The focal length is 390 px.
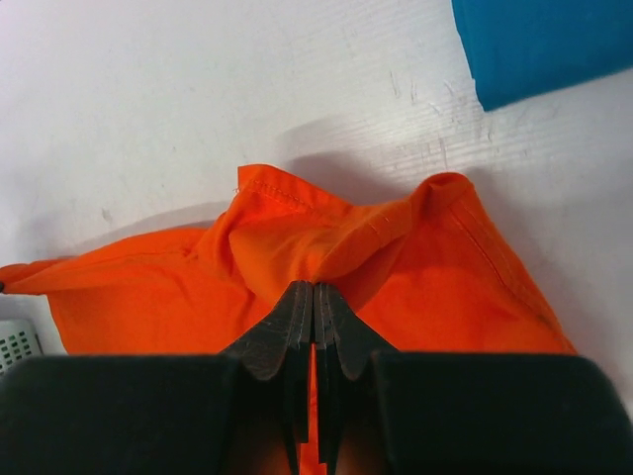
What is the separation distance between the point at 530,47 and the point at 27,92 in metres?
0.520

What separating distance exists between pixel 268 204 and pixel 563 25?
0.180 m

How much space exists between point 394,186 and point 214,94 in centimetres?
16.2

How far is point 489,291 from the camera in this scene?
217 millimetres

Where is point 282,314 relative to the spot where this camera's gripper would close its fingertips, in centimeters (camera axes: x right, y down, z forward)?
(-0.6, 0.2, -4.5)

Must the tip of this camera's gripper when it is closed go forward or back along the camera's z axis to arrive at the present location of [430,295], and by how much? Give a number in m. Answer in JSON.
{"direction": "forward", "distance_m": 0.086}

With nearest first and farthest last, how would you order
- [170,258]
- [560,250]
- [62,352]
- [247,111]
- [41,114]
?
[560,250] → [247,111] → [170,258] → [41,114] → [62,352]

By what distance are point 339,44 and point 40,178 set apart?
0.435m

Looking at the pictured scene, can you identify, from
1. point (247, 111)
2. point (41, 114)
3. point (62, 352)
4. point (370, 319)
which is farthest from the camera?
point (62, 352)

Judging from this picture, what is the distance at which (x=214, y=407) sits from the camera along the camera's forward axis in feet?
0.099

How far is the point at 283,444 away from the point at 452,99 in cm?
20.6

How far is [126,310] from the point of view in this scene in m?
0.414

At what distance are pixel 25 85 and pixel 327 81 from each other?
1.329 feet

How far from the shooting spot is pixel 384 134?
9.42 inches

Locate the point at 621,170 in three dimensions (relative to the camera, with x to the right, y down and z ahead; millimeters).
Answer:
(146, -31, 182)

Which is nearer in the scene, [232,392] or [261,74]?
[232,392]

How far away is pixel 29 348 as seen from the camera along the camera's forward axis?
0.580m

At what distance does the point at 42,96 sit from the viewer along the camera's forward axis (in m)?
0.435

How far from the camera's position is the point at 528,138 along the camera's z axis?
19.9cm

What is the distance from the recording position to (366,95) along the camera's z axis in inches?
9.42

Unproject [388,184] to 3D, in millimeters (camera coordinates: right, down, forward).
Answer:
(46, -32, 245)

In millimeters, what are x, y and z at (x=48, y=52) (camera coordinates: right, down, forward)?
(-281, -194, 407)

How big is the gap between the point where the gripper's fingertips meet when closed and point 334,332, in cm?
5.9

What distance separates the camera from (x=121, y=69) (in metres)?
0.353

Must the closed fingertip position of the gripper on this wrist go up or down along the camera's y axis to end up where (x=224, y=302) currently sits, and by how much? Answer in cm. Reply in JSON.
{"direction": "down", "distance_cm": 3.9}

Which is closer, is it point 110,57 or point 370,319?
point 370,319
